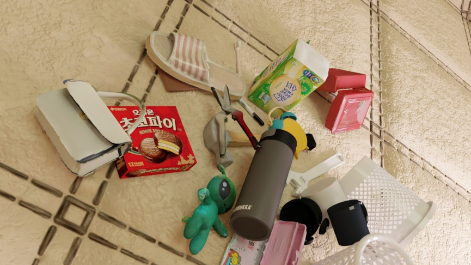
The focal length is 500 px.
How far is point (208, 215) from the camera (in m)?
0.923
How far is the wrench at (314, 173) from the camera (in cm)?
125.6
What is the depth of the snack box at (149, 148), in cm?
96.6
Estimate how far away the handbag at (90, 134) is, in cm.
87.1
